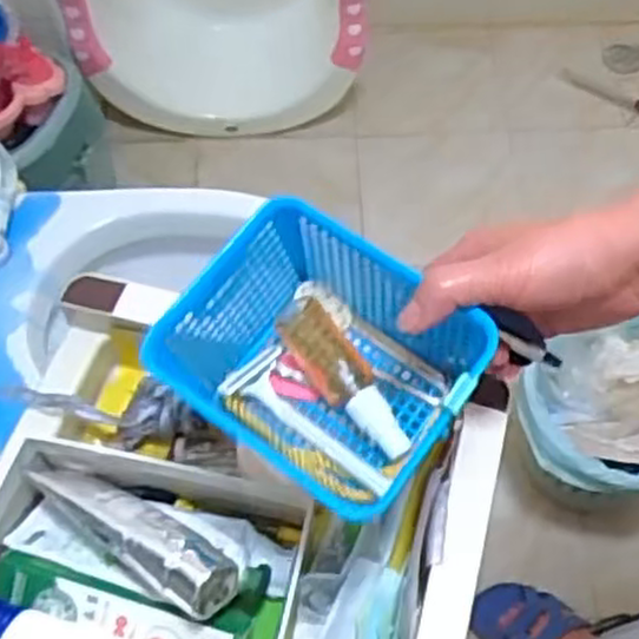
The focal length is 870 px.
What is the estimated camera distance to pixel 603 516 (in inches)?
50.37

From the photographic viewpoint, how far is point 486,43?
5.946 ft

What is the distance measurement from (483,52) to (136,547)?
1543 mm

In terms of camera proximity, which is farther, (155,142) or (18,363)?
(155,142)

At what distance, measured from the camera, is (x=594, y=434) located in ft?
3.72

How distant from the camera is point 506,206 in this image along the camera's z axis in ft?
5.31

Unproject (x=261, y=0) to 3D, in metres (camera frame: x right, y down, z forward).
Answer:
(-0.114, -0.642, 1.720)

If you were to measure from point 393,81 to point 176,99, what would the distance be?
1.604ft

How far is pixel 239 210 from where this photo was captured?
1138 millimetres

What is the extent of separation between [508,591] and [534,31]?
1212 millimetres

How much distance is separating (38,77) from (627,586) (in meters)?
1.18

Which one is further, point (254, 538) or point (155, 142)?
point (155, 142)

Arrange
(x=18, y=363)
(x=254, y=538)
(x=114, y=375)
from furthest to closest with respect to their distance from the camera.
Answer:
(x=18, y=363) > (x=114, y=375) > (x=254, y=538)

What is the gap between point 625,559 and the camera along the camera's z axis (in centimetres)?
125.6

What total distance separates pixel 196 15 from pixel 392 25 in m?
0.40

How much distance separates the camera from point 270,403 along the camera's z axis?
486mm

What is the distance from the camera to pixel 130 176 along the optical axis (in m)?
1.71

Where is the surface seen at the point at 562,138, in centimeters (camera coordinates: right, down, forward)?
(48.5, -36.0, 165.6)

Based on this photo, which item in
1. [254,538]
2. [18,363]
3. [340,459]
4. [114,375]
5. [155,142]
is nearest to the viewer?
[340,459]

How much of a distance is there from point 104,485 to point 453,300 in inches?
10.33

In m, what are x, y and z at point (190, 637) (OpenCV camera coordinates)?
(-0.065, 0.166, 0.485)

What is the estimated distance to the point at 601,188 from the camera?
63.69 inches
